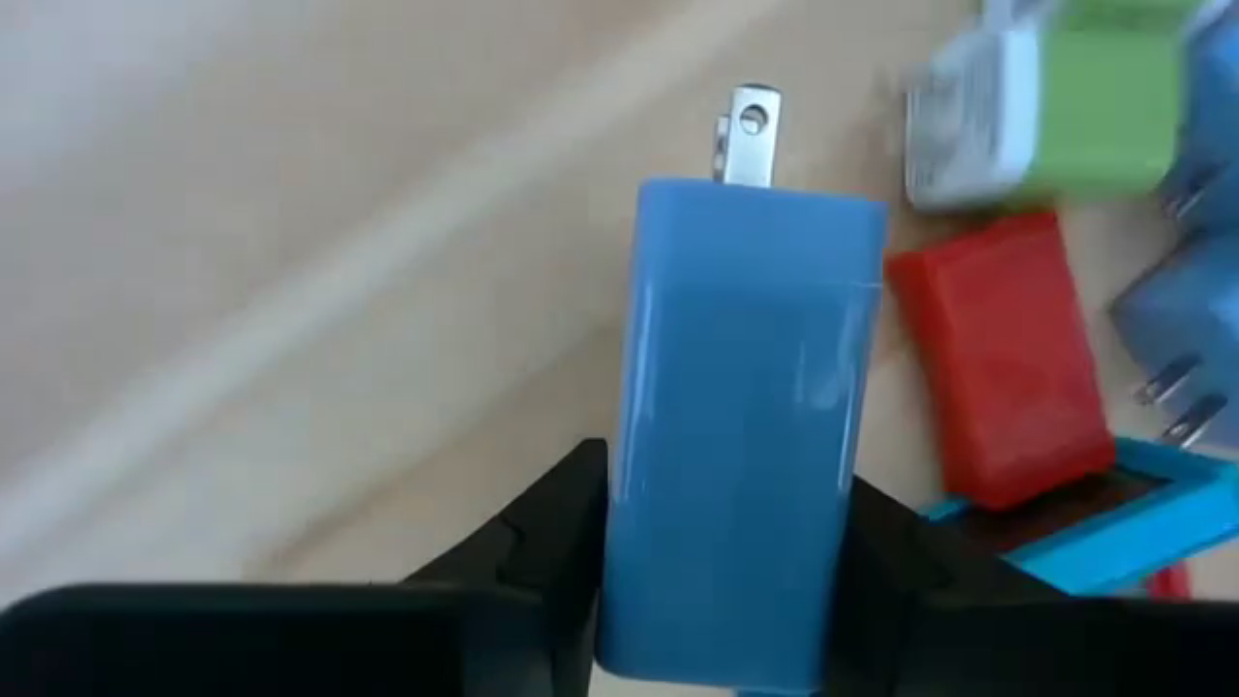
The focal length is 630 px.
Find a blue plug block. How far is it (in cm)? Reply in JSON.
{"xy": [738, 419], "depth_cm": 6.8}
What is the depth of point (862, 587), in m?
0.07
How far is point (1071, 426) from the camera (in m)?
0.14
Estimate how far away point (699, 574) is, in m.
0.07
